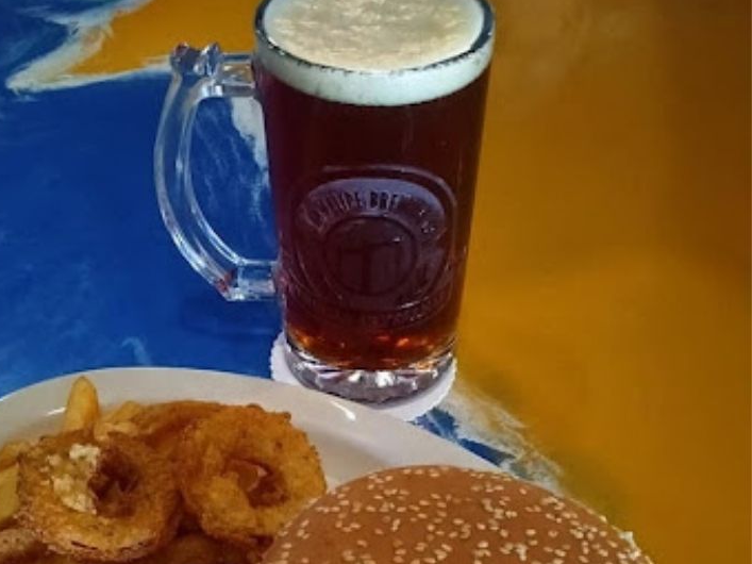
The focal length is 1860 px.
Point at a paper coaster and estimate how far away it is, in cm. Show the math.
Position in the image: (389, 408)
Edge pixels: (271, 365), (441, 401)
Apparent size = √((441 − 271)² + (401 − 365)²) = 174 px
Actual size ≈ 6.6 cm
Distance from the camera = focal length × actual size / apparent size = 1860 × 6.6 / 174 = 70.6 cm
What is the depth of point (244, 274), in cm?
72.6
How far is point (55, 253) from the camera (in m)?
0.779
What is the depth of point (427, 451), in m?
0.674
